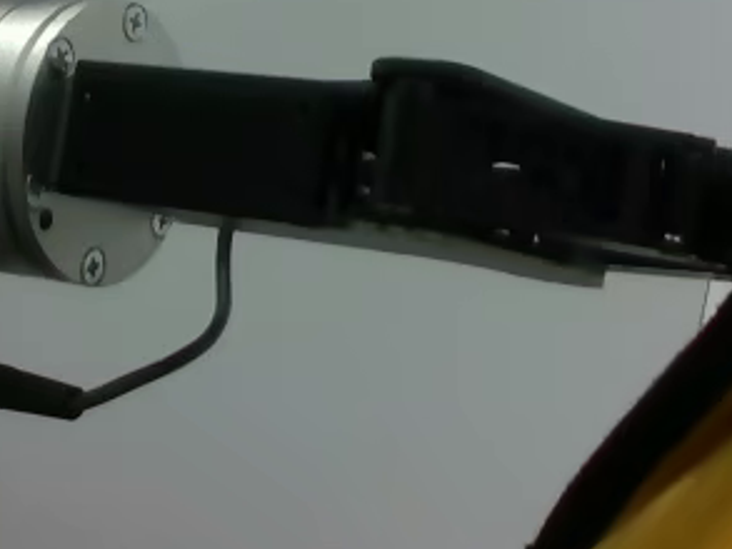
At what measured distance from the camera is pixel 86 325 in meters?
0.682

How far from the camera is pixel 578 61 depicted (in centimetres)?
85.3

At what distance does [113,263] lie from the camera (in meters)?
0.328

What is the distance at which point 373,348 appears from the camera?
75.9cm

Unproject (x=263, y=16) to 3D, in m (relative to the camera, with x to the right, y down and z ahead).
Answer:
(-0.051, -0.129, 0.749)

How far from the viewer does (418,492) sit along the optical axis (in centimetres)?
76.3

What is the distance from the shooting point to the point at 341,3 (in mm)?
774

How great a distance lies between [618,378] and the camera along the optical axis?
849mm

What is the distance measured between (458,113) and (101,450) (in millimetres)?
463

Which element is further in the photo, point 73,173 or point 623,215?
point 73,173

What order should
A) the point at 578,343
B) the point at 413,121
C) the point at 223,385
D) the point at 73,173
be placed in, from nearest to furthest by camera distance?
the point at 413,121 → the point at 73,173 → the point at 223,385 → the point at 578,343

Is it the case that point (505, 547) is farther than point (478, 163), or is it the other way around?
point (505, 547)

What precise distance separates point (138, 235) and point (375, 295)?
0.432 metres

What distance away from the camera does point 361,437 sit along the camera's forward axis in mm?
747

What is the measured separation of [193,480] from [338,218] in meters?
0.449

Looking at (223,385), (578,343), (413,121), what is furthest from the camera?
(578,343)

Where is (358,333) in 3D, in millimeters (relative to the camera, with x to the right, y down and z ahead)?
(-4, 29, 755)

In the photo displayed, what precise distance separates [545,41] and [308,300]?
0.218 m

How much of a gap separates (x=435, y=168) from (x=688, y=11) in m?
0.693

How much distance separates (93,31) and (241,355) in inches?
16.46

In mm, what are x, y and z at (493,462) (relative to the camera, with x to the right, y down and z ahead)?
(66, 98, 793)

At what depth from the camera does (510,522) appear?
796mm

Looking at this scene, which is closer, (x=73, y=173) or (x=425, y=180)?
(x=425, y=180)
